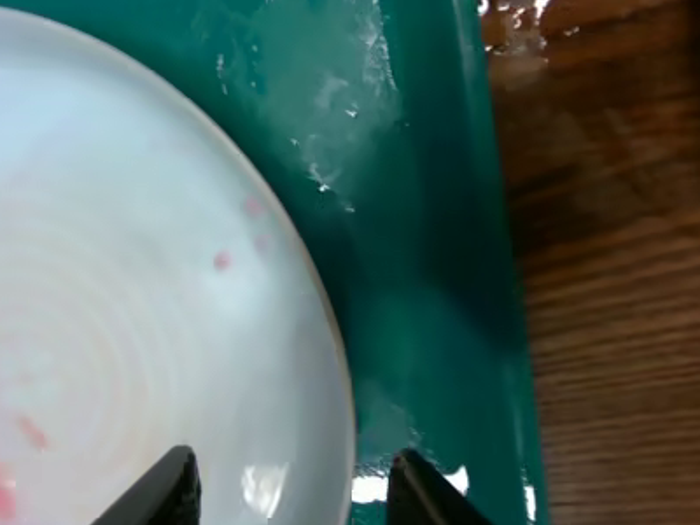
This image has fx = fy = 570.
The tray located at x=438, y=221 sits 0.131 meters from the camera.
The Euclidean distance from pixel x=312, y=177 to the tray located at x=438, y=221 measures 0.030 meters.
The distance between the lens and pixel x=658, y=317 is 0.130 meters.
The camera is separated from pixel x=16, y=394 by 0.151 meters.
